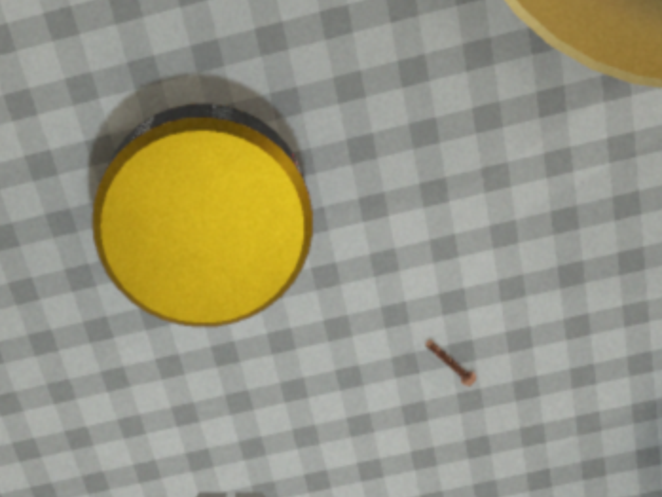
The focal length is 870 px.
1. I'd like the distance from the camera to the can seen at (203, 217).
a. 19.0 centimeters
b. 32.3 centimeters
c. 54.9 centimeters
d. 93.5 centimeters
b. 32.3 centimeters
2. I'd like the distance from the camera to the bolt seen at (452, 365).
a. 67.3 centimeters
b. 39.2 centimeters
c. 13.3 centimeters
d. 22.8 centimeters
b. 39.2 centimeters
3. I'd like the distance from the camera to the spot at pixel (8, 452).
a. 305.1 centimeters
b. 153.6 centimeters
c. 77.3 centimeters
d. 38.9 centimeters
d. 38.9 centimeters
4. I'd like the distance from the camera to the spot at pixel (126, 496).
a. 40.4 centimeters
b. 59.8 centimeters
a. 40.4 centimeters
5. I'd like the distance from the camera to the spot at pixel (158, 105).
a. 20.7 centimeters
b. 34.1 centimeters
b. 34.1 centimeters
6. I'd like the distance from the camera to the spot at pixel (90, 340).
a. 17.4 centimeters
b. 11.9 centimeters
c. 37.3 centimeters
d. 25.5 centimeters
c. 37.3 centimeters
